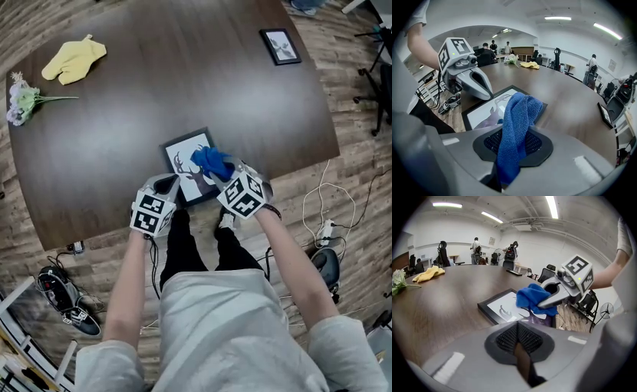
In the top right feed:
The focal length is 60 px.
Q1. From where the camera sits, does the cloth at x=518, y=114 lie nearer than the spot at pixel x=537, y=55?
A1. yes

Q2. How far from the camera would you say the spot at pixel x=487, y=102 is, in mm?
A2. It's about 167 millimetres away.

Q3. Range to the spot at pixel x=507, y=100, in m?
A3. 0.176 metres or so.

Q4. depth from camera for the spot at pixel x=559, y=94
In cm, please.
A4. The depth is 21.5 centimetres.

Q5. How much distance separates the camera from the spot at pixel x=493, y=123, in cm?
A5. 11.9 centimetres, roughly.

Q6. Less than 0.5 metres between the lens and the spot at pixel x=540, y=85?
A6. yes

